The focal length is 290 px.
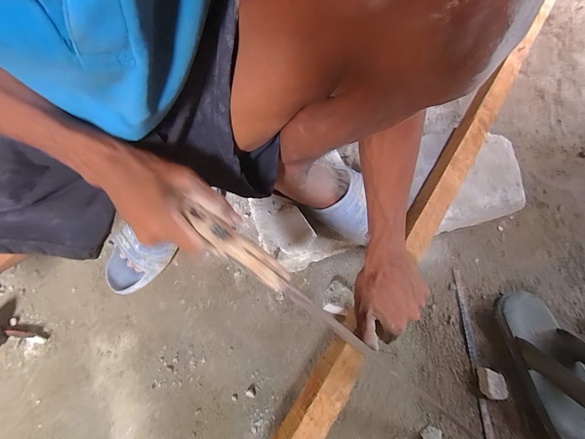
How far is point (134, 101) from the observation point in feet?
0.683

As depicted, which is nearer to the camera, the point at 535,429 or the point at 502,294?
the point at 535,429

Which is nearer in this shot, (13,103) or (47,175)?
(13,103)

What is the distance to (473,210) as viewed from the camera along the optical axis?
0.532m

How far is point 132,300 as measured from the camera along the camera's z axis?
0.534 meters

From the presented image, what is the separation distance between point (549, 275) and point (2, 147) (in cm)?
84.7

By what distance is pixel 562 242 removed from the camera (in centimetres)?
57.7

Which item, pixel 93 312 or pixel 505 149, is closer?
pixel 93 312

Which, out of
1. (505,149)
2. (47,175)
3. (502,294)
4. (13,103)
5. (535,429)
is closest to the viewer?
(13,103)

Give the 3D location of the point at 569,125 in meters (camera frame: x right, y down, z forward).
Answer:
(0.705, -0.239, 0.744)

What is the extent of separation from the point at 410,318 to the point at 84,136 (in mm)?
414

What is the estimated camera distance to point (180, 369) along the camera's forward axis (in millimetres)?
483

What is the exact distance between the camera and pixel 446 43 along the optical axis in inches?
4.63

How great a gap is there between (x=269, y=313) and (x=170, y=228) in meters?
0.322

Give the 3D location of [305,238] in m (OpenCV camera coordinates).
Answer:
(0.020, 0.030, 0.457)

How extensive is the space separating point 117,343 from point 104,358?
0.096 feet

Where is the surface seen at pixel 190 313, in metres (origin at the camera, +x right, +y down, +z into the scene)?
(-0.186, 0.172, 0.526)

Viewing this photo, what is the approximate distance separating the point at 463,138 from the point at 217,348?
1.860ft

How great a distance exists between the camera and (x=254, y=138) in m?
0.290

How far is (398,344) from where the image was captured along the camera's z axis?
49.3cm

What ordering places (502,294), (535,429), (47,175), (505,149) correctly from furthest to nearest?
(505,149)
(502,294)
(535,429)
(47,175)

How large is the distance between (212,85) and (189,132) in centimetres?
8.6

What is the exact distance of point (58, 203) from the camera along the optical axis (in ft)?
1.096
